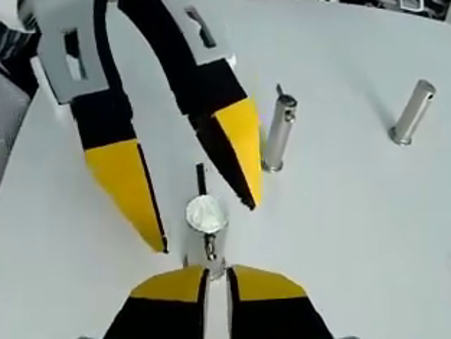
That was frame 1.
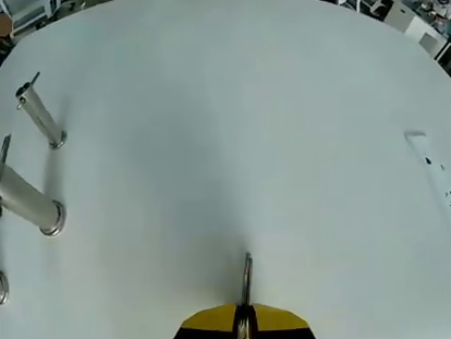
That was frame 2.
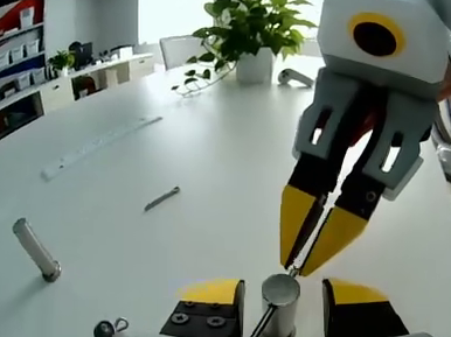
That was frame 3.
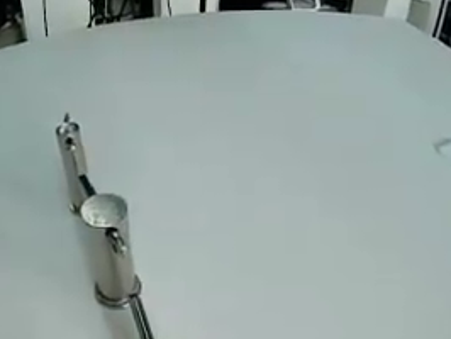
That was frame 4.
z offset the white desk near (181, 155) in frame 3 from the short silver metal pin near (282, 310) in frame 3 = 27.6 cm
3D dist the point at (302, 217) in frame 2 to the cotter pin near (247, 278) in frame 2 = 5.3 cm
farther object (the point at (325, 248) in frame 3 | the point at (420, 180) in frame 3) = the point at (420, 180) in frame 3
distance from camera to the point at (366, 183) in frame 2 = 16.1 cm
